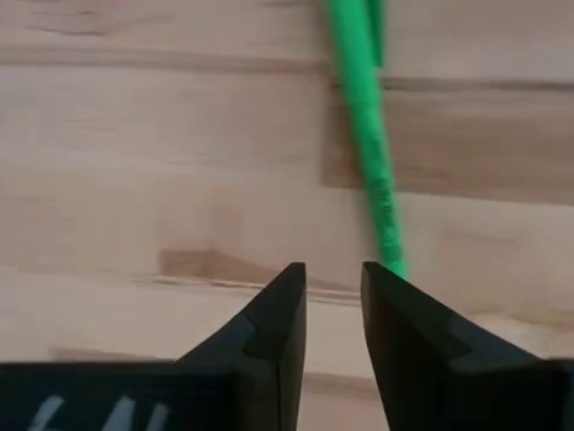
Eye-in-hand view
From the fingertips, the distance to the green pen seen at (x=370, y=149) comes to 4.9 centimeters.
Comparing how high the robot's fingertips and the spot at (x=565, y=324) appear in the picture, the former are higher.
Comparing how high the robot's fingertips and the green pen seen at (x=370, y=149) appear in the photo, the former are lower.
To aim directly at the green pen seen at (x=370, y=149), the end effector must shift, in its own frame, up.
